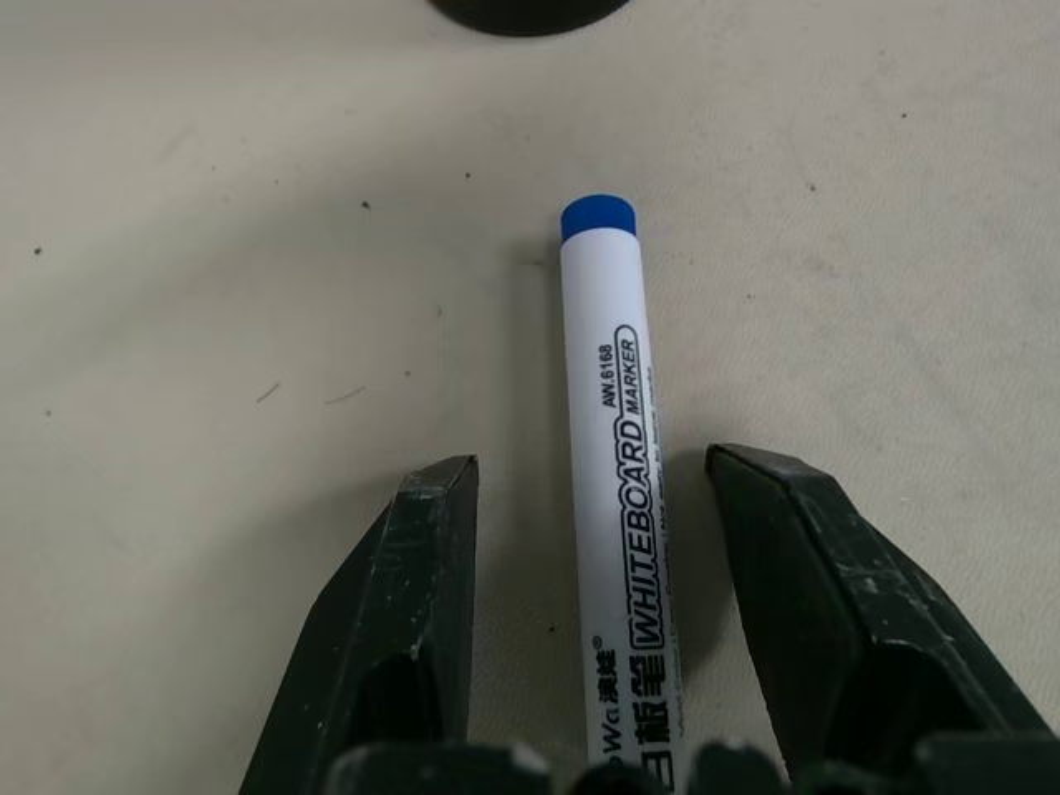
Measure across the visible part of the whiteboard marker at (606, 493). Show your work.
True size ≈ 1.3 cm
Opposite edges: (574, 495), (663, 490)
Size in the image = √((663 − 574)² + (495 − 490)²) = 89 px
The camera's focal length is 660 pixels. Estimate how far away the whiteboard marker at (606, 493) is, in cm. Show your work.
Depth = focal length × true size ÷ size in the image = 660 × 1.3 ÷ 89 = 9.6 cm
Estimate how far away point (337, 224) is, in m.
0.134
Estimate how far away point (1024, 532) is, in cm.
10.0
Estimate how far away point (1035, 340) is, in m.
0.109
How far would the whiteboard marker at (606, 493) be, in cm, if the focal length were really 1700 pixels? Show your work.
Depth = focal length × true size ÷ size in the image = 1700 × 1.3 ÷ 89 = 24.8 cm
